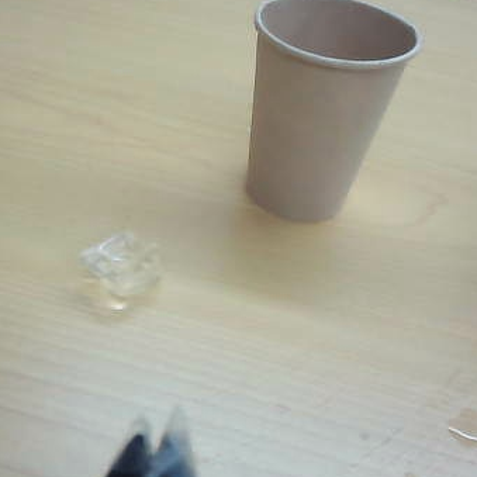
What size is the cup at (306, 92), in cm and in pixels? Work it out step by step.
Physical size ≈ 10.9 cm
Opposite edges: (254, 200), (352, 0)
Size in the image = √((352 − 254)² + (200 − 0)²) = 223 px
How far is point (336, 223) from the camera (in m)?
0.33
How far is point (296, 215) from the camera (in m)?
0.32
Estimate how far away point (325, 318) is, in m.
0.27
